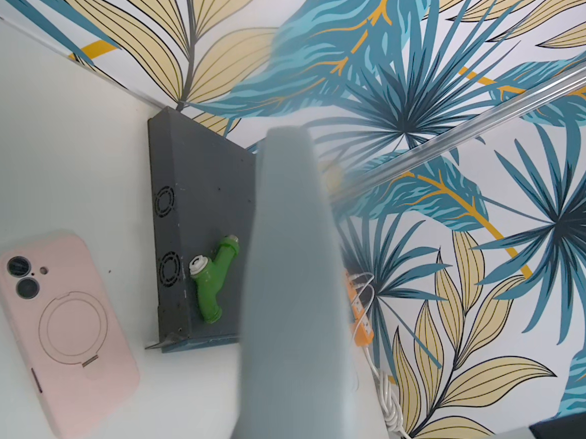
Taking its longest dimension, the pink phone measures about 6 in.
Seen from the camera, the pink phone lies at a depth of 11 in.
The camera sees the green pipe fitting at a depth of 15 in.
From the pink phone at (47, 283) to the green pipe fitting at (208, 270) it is 6 in.
